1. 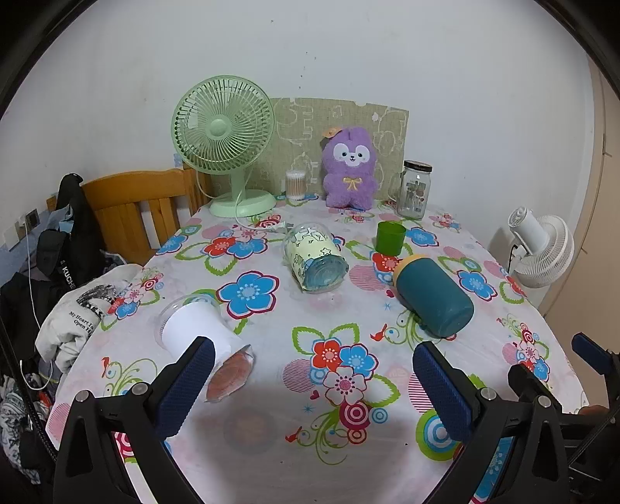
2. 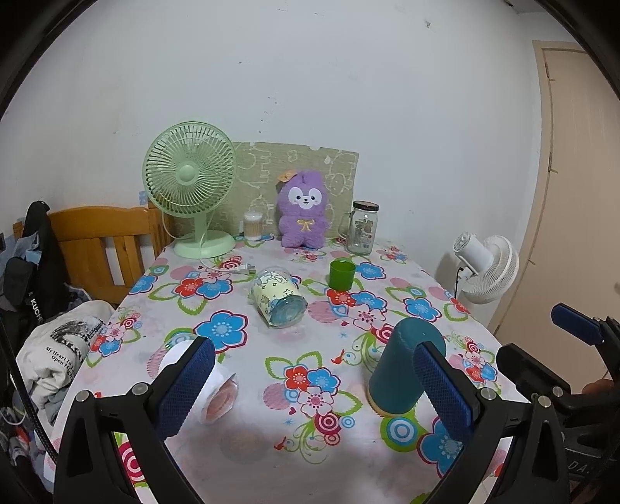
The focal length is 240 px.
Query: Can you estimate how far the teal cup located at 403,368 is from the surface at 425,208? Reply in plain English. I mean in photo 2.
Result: Somewhere around 30.0 inches.
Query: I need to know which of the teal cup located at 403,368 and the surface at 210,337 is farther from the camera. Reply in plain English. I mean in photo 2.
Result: The surface at 210,337 is the more distant one.
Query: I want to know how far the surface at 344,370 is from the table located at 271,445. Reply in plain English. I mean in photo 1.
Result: Just about 4.1 inches.
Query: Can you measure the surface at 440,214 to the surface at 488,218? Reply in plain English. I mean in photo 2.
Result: Close to 13.0 inches.
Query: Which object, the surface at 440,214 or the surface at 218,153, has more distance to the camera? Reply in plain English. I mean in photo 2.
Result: The surface at 440,214 is further away.
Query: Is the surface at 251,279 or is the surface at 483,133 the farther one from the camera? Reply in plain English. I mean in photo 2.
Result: The surface at 483,133, I'd say.
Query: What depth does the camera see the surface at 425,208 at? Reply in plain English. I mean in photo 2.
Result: Close to 31.5 inches.
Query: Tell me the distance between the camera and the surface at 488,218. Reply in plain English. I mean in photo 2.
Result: It's 34.7 inches away.
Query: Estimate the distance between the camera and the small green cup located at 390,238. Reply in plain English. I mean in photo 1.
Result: It's about 15.4 inches away.
